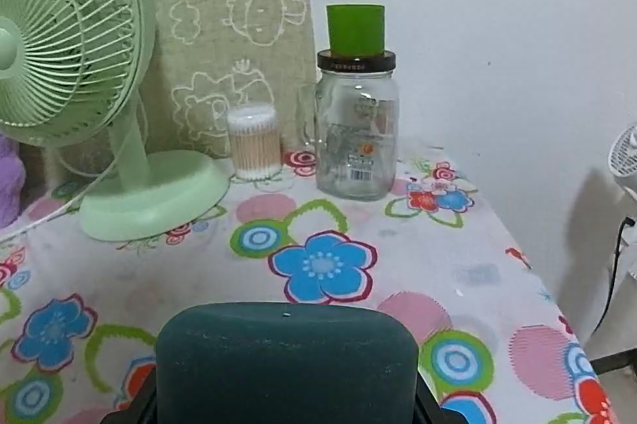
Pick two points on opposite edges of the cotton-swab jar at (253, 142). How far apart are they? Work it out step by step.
Real size: about 5.5 cm
Opposite edges: (229, 145), (279, 139)
Apparent size = sqrt((279 - 229)^2 + (145 - 139)^2) = 50 px
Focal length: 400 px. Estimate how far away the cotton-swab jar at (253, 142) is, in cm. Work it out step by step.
Distance from the camera = focal length * real size / apparent size = 400 * 5.5 / 50 = 44.0 cm
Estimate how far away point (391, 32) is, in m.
0.413
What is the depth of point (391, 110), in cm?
34.2
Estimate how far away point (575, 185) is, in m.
0.538
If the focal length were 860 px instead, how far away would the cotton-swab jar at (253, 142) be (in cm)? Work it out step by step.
Distance from the camera = focal length * real size / apparent size = 860 * 5.5 / 50 = 94.6 cm
